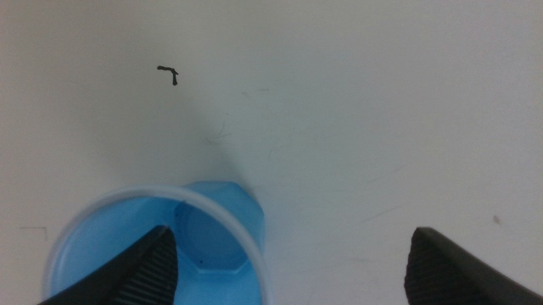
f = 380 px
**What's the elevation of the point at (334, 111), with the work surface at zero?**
Around 0.0 inches

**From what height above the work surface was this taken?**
Around 7.2 inches

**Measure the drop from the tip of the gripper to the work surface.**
Around 2.6 inches

